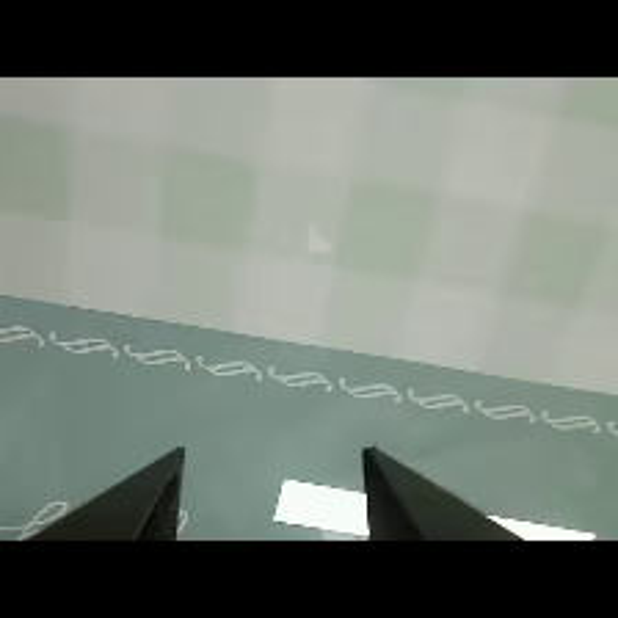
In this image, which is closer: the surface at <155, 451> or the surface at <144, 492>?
surface at <144, 492>
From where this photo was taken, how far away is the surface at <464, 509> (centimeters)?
14.8
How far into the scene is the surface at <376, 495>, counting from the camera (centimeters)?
18.0
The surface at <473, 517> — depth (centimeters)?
14.3
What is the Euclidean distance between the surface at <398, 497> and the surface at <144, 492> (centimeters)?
6.3
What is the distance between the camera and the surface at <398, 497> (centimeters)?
15.9
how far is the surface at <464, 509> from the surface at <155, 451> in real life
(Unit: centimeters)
23.7
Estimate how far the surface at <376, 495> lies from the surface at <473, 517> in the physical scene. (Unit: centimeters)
4.0
